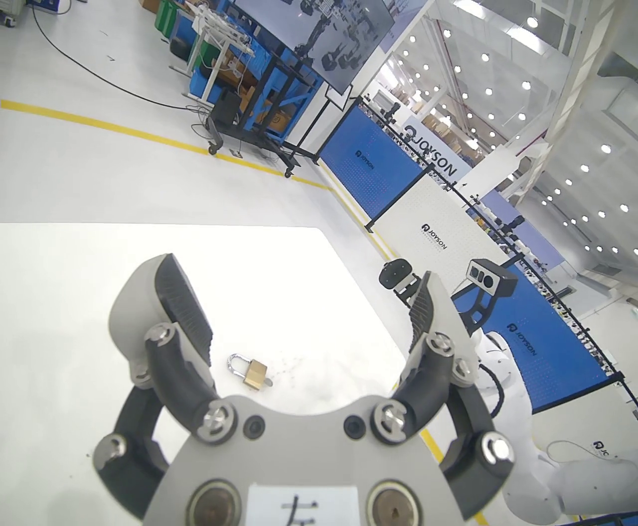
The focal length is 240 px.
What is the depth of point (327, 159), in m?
4.03
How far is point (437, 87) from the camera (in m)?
6.23
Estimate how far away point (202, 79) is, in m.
2.68
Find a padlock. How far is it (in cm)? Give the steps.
Position in the image: (255, 378)
Edge pixels: (244, 383), (255, 360)
Apparent size = √((255 − 244)² + (383 − 360)²) = 25 px
True size ≈ 4.3 cm
Distance = focal length × true size ÷ apparent size = 240 × 4.3 ÷ 25 = 41.3 cm
